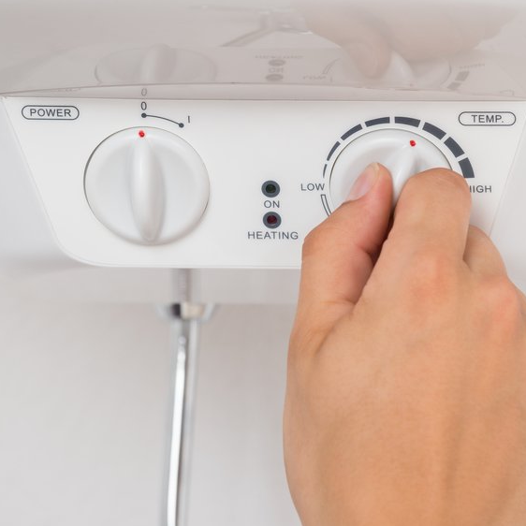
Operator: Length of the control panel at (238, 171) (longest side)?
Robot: That's around 165 millimetres.
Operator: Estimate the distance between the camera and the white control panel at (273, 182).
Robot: The depth is 445 millimetres.
